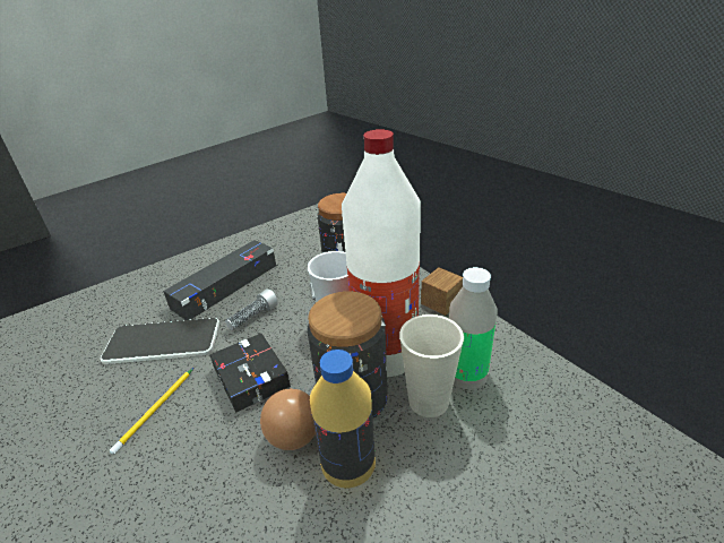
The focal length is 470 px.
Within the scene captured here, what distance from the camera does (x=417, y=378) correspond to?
524mm

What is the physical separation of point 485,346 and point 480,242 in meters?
2.166

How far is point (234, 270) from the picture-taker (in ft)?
2.558

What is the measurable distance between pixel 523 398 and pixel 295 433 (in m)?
0.282

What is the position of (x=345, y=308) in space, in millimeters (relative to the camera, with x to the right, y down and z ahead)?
(-18, 41, 520)

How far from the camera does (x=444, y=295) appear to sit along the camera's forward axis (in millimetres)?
697

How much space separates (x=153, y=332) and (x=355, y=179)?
41.8cm

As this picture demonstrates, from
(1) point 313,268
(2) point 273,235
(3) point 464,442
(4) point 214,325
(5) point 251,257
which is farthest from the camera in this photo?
(2) point 273,235

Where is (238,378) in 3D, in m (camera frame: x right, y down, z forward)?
(-0.157, 0.136, 0.596)

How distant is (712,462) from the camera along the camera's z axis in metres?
0.499

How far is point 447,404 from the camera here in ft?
1.852

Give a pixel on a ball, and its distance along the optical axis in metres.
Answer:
(287,420), 0.502 metres

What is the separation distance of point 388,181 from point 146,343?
1.466ft

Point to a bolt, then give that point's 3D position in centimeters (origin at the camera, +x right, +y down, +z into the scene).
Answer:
(253, 309), at (-16.6, 5.8, 72.2)

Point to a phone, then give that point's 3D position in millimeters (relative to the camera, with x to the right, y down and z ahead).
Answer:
(161, 341), at (-296, 103, 692)

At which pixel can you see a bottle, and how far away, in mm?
(343, 421), 435 mm

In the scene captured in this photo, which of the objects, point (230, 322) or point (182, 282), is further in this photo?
point (182, 282)

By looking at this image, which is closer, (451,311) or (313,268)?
(451,311)

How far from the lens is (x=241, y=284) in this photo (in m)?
0.802

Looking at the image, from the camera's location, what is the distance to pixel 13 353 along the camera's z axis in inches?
27.57

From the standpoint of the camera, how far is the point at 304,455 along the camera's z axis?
533 mm
